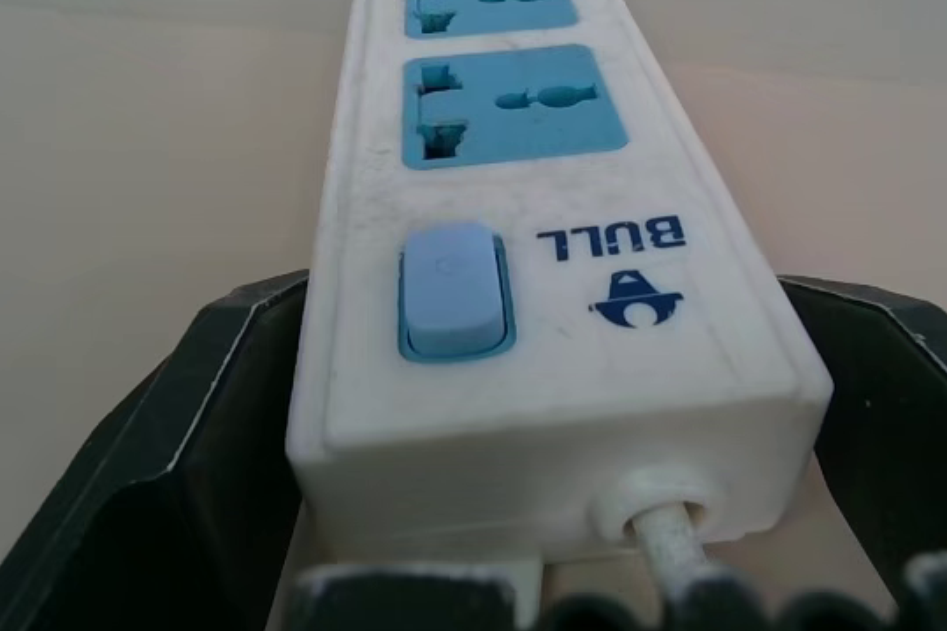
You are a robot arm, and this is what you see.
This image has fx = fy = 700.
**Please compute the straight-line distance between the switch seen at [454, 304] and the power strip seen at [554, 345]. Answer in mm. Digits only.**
11

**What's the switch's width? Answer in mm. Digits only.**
11

